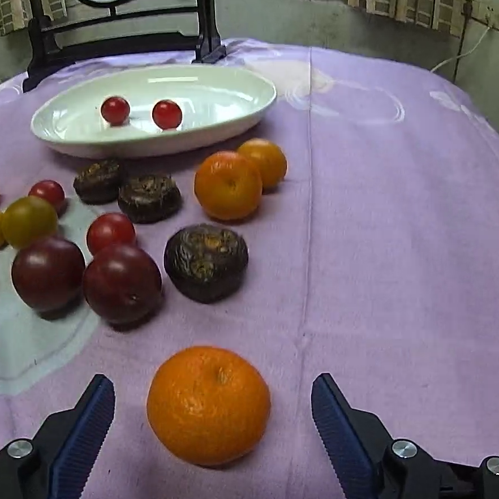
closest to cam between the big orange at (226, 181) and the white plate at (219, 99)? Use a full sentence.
Of the two, the big orange at (226, 181) and the white plate at (219, 99), the one nearest the camera is the big orange.
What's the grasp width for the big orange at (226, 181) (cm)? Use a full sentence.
Measured across, the big orange at (226, 181) comes to 4.3cm.
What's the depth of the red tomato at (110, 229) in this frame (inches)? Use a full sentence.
From the lens, the red tomato at (110, 229) is about 7.5in away.
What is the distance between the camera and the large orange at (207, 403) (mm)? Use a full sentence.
Relative to the camera, the large orange at (207, 403) sits at a depth of 112mm.
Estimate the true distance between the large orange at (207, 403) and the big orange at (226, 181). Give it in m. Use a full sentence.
The vector from the large orange at (207, 403) to the big orange at (226, 181) has a length of 0.140m.
